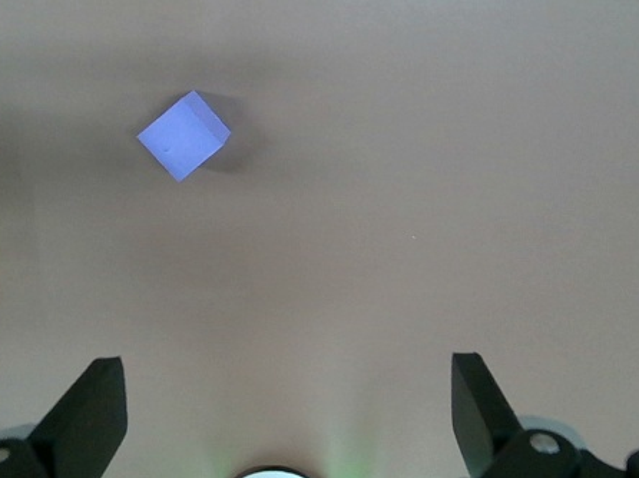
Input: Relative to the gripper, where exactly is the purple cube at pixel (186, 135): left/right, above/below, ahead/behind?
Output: left: 12.0 cm, up: 4.3 cm and forward: 38.1 cm
